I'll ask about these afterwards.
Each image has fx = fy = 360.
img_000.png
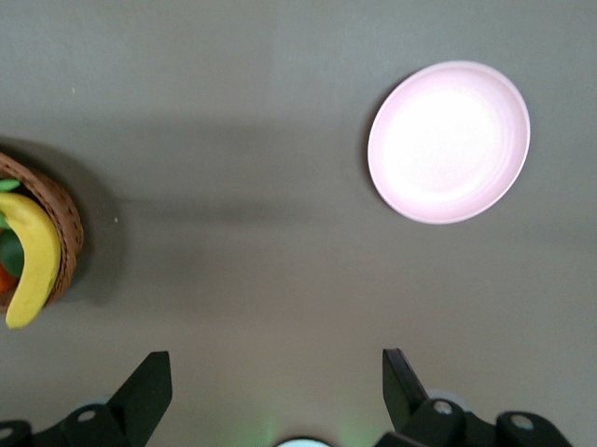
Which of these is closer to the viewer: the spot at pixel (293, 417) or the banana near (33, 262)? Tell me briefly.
The banana near (33, 262).

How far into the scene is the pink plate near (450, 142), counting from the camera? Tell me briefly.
Depth: 460 mm.

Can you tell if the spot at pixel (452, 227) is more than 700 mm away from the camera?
no

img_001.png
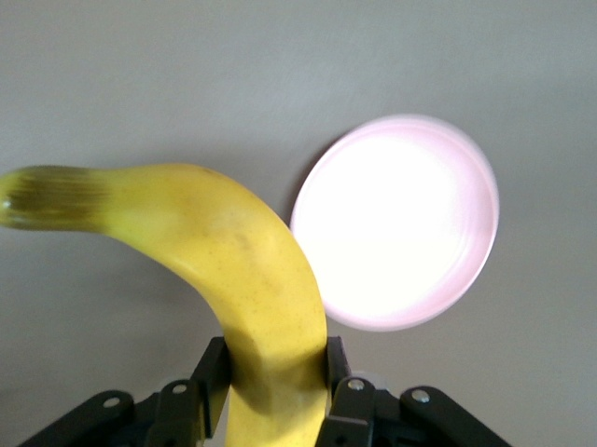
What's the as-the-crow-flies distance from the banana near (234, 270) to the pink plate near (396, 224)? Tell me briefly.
The distance is about 259 mm.

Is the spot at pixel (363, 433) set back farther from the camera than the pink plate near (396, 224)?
no

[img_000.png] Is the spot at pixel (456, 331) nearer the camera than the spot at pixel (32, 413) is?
yes

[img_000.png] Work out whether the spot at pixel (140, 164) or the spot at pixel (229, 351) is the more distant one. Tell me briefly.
the spot at pixel (229, 351)

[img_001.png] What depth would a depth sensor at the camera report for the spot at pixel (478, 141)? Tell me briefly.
That's 343 mm.

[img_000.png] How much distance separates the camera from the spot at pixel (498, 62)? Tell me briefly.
Around 432 mm.

